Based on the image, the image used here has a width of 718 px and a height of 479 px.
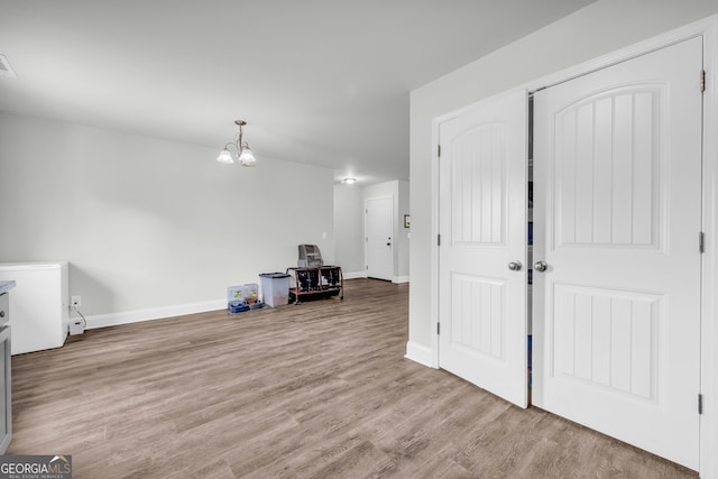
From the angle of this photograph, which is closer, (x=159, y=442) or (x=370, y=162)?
(x=159, y=442)

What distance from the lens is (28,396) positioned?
2084 millimetres

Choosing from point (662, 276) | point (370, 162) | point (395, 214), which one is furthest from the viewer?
point (395, 214)

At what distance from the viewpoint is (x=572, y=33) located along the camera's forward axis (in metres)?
1.77

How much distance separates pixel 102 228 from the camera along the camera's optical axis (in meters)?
3.76

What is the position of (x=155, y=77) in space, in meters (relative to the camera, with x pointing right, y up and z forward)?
(-1.69, 1.34, 2.51)

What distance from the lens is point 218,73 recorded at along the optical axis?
246cm

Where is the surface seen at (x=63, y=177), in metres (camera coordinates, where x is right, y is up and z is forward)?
(-3.45, 0.72, 3.53)

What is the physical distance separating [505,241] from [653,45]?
1.20m

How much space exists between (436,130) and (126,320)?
172 inches

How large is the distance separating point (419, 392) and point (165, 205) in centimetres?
402

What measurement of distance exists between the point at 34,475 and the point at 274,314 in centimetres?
291

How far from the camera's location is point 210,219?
4559mm

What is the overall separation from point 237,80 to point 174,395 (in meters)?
2.50

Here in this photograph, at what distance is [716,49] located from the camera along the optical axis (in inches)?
52.4

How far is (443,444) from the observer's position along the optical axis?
5.23ft

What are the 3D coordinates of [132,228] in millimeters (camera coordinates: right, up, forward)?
(-2948, 146, 3951)

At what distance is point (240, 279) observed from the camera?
191 inches

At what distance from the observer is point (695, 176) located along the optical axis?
1.37 meters

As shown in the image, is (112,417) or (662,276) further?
(112,417)

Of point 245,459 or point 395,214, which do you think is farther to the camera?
point 395,214

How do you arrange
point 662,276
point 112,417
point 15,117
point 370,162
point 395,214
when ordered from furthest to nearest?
point 395,214
point 370,162
point 15,117
point 112,417
point 662,276

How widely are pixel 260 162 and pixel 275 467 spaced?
4.49 metres
